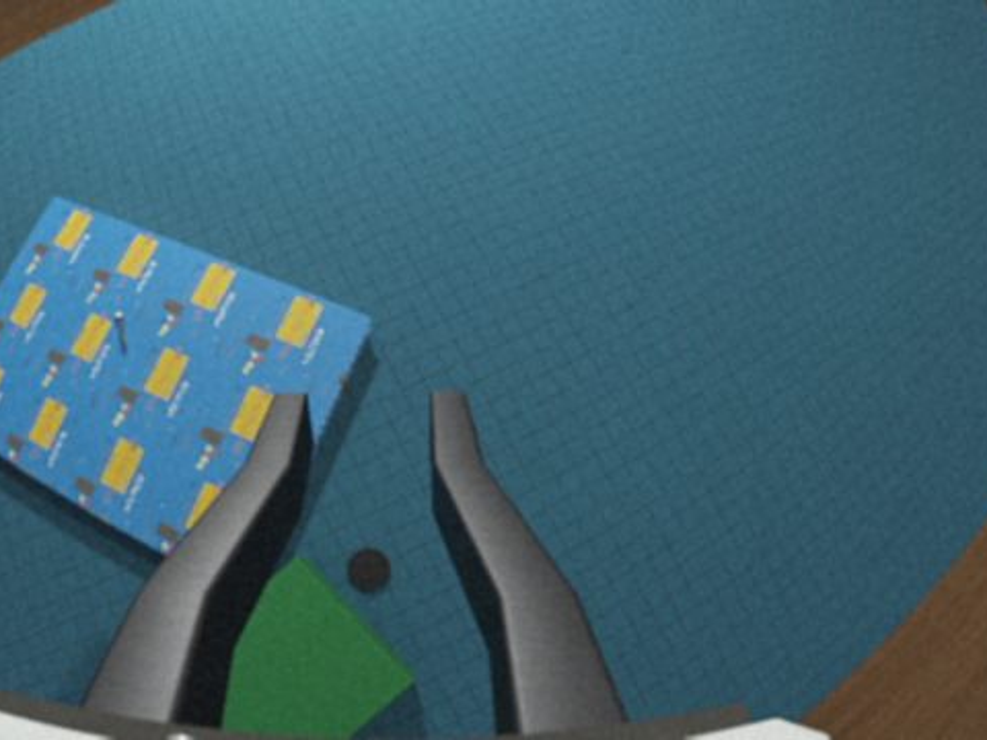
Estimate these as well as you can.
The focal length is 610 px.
Input: how far is the book in front of gripper along the direction its pointing
A rough figure will do.
Output: 14 cm.
Input: how far till the fingertips are even with the box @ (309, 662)
A rough figure will do.
Output: 3 cm.
Input: Is the book right of the gripper or left of it?
Output: Left.
